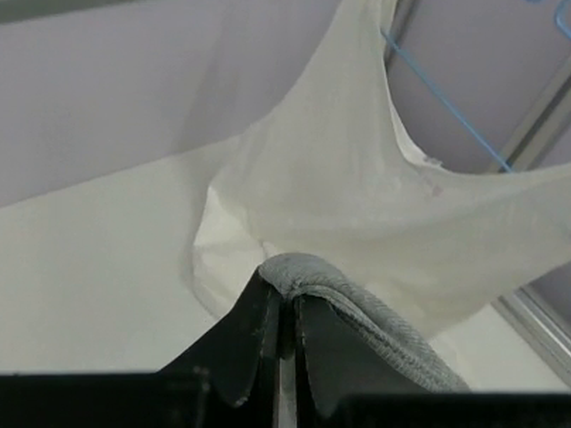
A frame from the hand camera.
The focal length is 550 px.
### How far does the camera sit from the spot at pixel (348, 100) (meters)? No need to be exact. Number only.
0.55

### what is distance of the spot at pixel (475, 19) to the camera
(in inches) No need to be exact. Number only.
28

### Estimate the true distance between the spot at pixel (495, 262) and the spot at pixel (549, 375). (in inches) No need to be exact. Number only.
12

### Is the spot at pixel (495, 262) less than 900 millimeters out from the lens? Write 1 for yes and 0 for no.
1

